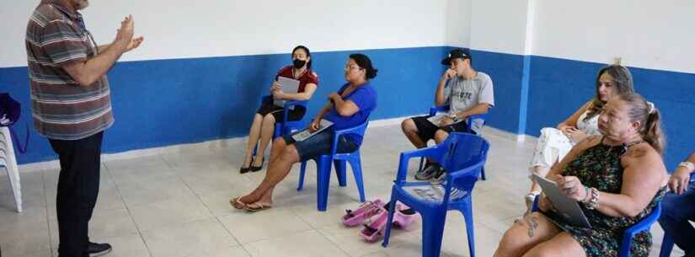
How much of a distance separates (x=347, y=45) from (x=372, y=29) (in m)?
0.35

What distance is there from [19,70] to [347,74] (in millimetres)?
2512

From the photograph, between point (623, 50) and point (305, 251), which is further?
point (623, 50)

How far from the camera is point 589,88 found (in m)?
4.58

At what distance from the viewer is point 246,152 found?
15.6ft

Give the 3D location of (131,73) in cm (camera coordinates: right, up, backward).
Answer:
(-177, 45, -449)

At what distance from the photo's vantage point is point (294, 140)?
342 cm

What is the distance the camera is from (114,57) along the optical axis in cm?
222

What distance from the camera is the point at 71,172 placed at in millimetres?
2324

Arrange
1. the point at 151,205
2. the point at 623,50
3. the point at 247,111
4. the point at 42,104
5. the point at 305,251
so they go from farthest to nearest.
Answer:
the point at 247,111 → the point at 623,50 → the point at 151,205 → the point at 305,251 → the point at 42,104

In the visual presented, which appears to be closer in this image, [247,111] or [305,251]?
[305,251]

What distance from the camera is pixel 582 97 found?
465 cm

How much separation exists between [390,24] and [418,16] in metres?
0.37

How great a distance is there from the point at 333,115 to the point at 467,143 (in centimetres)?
101

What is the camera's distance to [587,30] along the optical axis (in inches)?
179

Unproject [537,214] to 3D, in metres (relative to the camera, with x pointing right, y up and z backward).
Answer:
(0.75, -0.34, -2.15)

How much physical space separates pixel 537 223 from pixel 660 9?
2.74 metres

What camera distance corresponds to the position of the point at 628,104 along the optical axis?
198cm

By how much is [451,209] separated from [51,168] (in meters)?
3.31

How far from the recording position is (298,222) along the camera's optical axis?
10.5 feet

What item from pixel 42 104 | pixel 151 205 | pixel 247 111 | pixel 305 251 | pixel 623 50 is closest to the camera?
pixel 42 104

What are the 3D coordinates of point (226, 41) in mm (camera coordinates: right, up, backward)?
(-1075, 769, -4836)

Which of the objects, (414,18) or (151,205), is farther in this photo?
(414,18)
